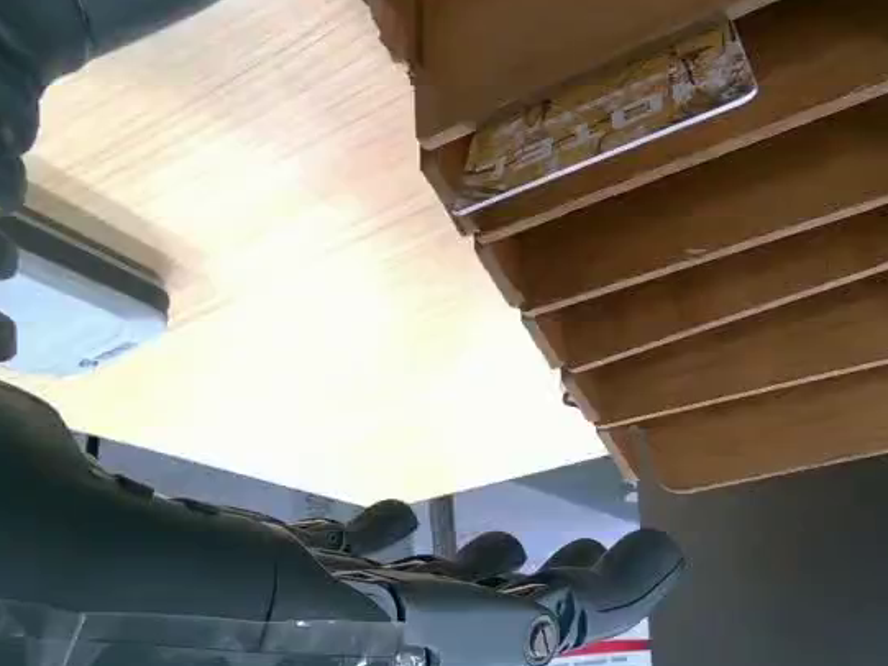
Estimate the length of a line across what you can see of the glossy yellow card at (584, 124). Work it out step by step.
True size ≈ 5.2 cm
Edge pixels: (459, 179), (746, 54)
Size in the image = sqrt((746 - 459)^2 + (179 - 54)^2) = 313 px
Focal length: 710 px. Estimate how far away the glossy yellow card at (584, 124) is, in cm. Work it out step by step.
Depth = focal length * true size / size in the image = 710 * 5.2 / 313 = 11.8 cm
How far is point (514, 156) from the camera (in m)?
0.126
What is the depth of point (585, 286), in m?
0.175
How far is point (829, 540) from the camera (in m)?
0.268
